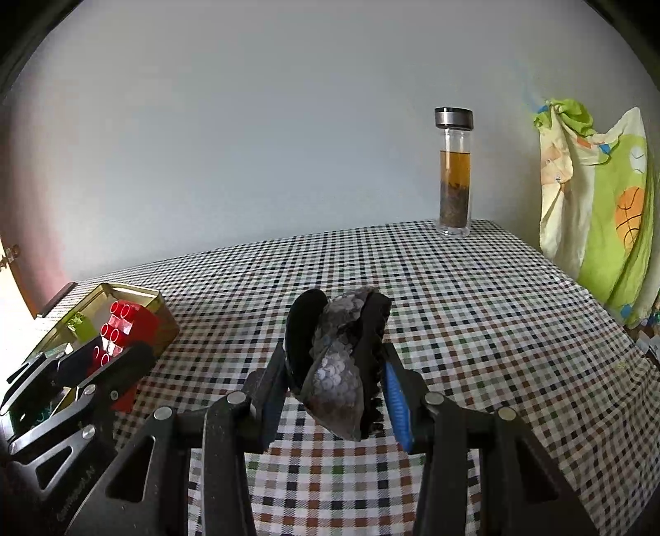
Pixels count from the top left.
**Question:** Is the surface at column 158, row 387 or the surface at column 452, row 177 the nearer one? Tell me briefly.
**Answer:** Pretty sure it's the surface at column 158, row 387.

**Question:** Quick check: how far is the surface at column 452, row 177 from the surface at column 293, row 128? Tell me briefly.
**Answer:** ~27.0 cm

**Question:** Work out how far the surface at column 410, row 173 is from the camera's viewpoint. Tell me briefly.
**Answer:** About 40.3 cm from the camera.

